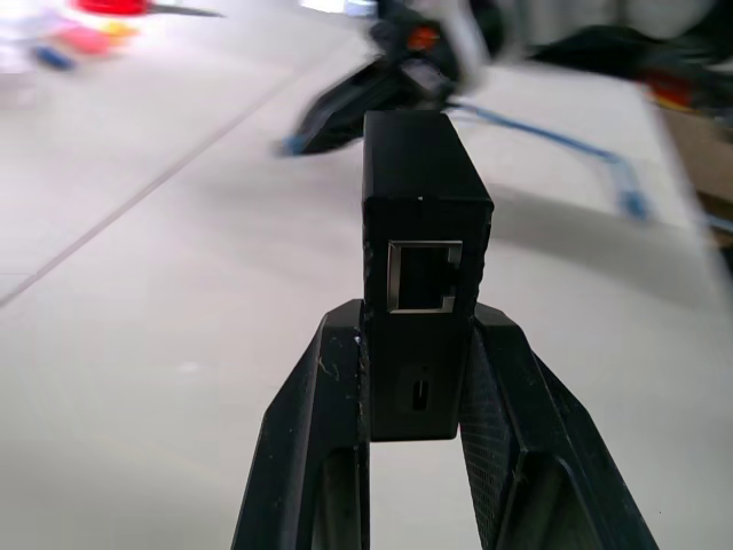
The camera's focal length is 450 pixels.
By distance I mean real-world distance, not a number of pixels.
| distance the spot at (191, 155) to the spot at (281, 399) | 300 mm |
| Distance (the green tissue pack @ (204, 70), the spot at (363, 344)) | not in this picture |
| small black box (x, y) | (420, 241) |
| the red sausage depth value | red sausage not found |
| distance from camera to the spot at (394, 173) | 81 mm |
